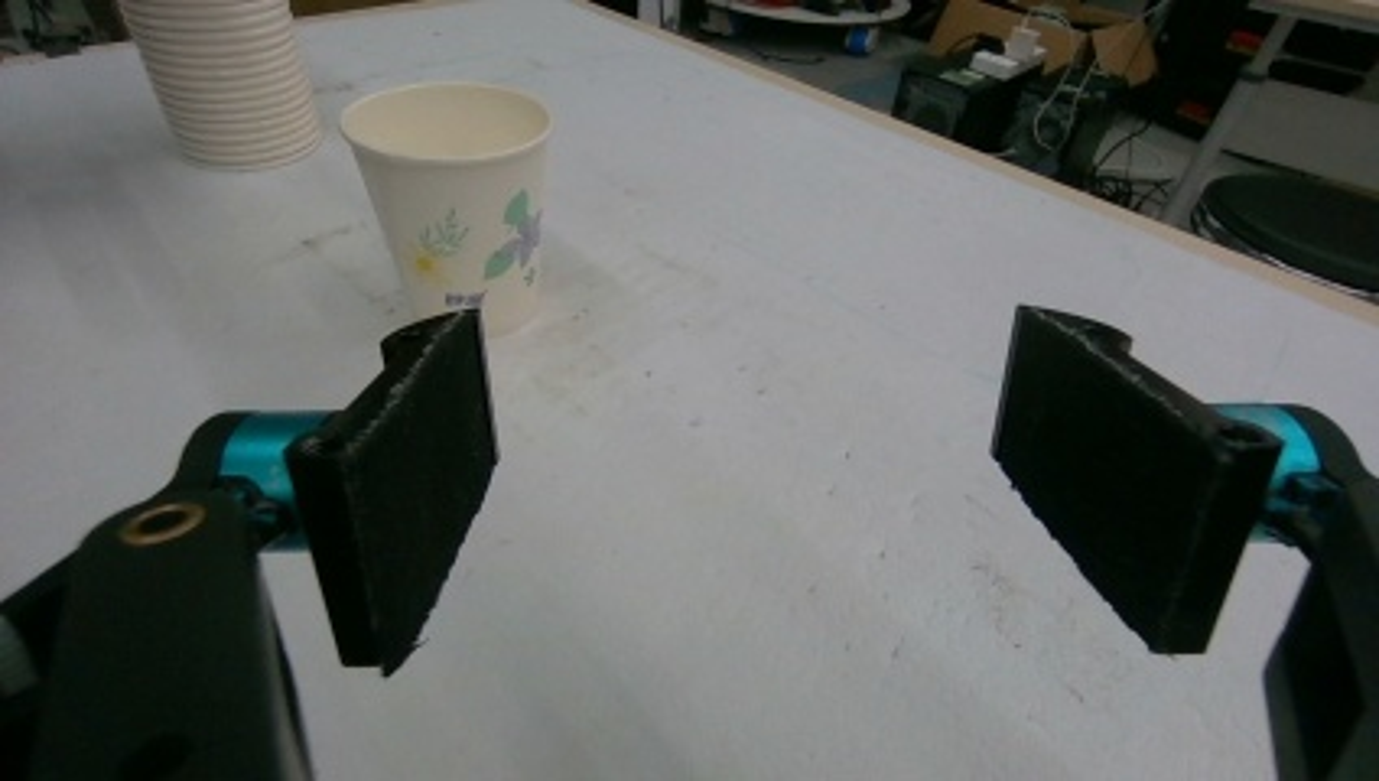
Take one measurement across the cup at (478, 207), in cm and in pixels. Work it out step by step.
Physical size ≈ 5.7 cm
Opposite edges: (372, 199), (540, 212)
Size in the image = √((540 − 372)² + (212 − 199)²) = 169 px
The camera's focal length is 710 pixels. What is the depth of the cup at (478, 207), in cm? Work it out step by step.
Depth = focal length × physical size / size in the image = 710 × 5.7 / 169 = 23.9 cm
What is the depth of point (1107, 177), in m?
1.932
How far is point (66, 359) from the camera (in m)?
0.259
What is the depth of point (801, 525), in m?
0.230
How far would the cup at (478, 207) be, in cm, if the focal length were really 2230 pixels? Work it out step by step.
Depth = focal length × physical size / size in the image = 2230 × 5.7 / 169 = 75.2 cm
